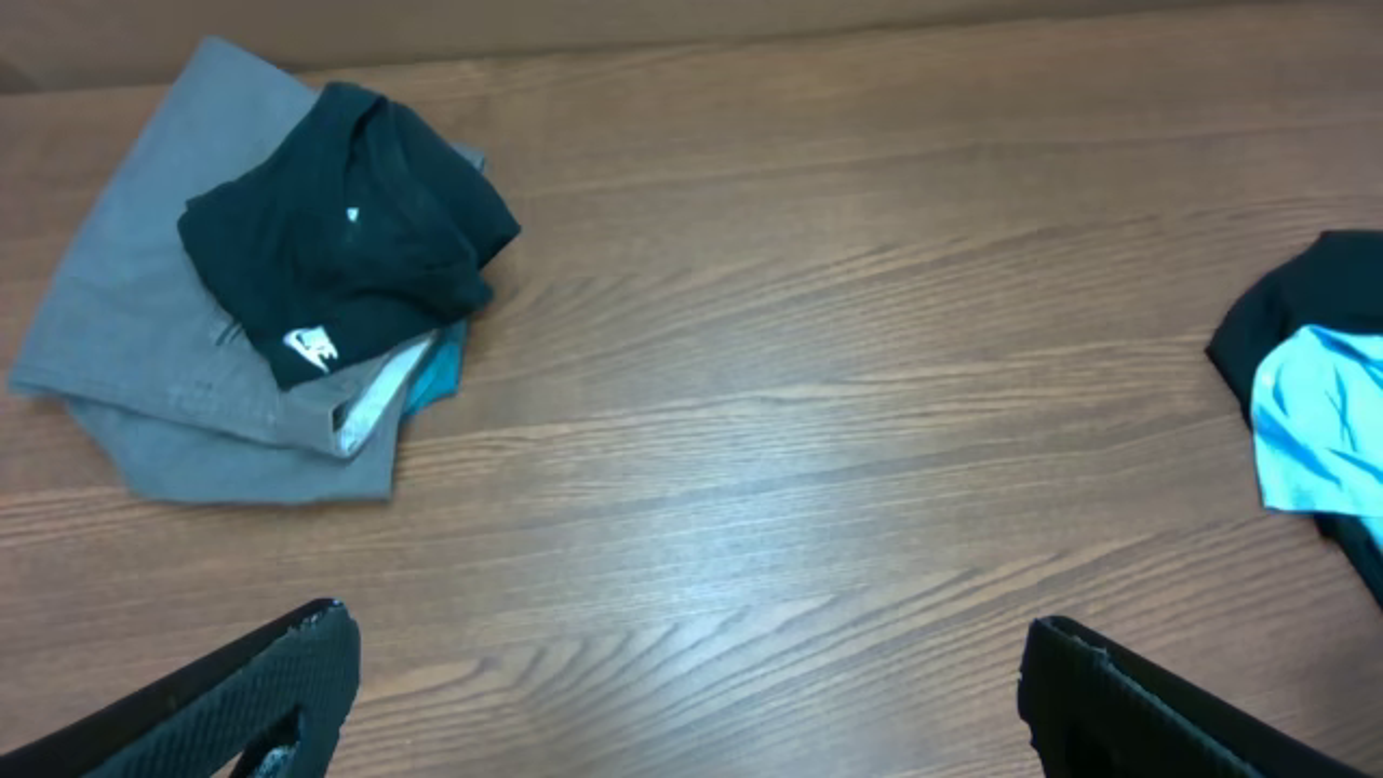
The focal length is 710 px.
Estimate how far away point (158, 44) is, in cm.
60.4
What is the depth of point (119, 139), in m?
0.605
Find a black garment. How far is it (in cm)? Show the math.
Location: (342, 240)
Edges: (237, 320), (459, 156)
Size in pixels = sqrt((459 - 237)^2 + (320 - 156)^2) = 276 px
Physical size: about 18.2 cm
Distance = focal length * physical size / size in pixels = 710 * 18.2 / 276 = 46.8 cm
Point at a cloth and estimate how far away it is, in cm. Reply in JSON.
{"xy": [212, 439], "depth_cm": 46.0}
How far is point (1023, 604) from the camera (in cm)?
51.8
